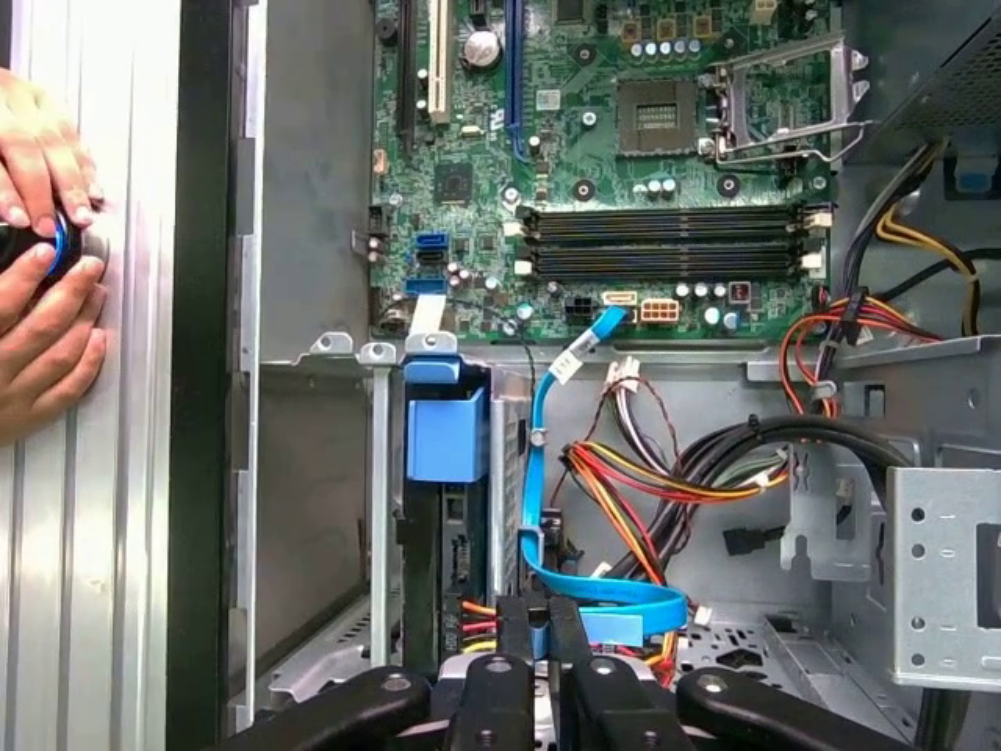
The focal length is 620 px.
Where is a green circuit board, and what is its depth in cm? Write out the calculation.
Pixel: (460, 183)
Endpoints: (374, 170), (829, 170)
Size in pixels = 829 - 374 = 455 px
Actual size ≈ 24.2 cm
Depth = focal length * actual size / size in pixels = 620 * 24.2 / 455 = 33.0 cm
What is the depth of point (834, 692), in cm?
24.9
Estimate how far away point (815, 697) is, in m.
0.231
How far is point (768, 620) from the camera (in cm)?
32.0
